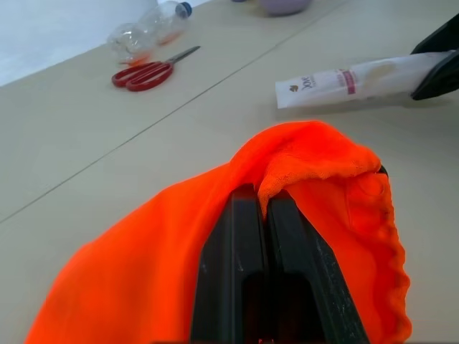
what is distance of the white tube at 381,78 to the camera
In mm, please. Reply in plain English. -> The white tube at 381,78 has a depth from the camera of 259 mm.
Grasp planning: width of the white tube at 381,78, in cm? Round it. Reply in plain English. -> For the white tube at 381,78, the width is 3 cm.
